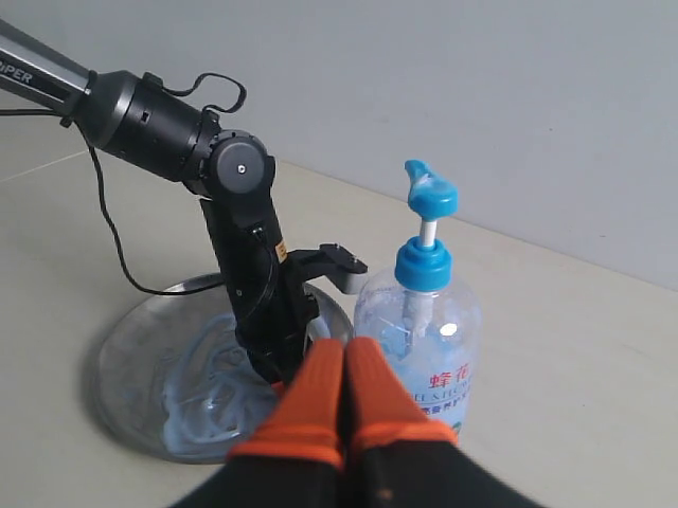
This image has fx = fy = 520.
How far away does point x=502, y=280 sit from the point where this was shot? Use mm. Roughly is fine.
672 mm
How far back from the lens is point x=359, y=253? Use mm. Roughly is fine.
721 mm
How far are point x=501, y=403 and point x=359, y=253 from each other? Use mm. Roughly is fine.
284 mm
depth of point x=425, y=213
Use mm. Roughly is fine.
312 mm
